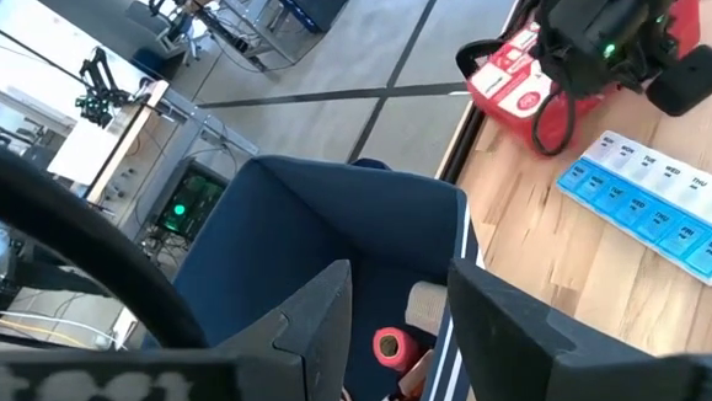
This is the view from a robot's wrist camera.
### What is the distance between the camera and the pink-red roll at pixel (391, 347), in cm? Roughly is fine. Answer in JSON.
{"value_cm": 50}

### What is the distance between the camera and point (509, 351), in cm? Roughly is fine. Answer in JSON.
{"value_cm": 7}

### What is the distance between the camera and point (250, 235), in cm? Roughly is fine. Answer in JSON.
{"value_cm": 46}

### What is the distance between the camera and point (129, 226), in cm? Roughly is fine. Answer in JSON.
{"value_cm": 256}

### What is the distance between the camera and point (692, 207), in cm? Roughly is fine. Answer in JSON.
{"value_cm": 38}

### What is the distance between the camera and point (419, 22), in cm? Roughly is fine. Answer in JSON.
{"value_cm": 254}

